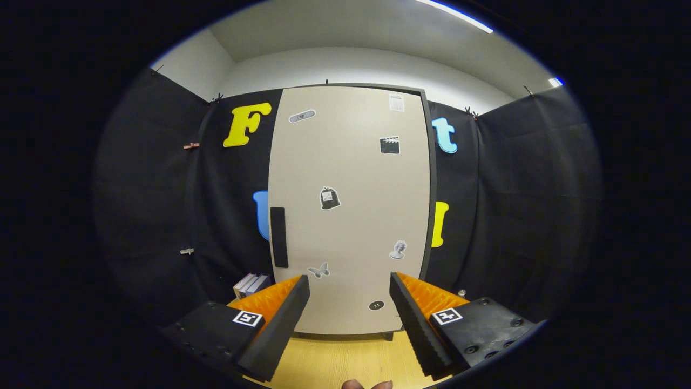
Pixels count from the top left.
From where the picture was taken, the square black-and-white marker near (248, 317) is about 6.0 cm away.
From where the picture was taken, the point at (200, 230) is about 68.9 cm away.
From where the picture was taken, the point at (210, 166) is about 73.8 cm away.
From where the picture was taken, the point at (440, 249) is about 105.5 cm away.
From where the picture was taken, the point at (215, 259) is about 72.2 cm away.
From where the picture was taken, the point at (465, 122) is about 100.1 cm away.
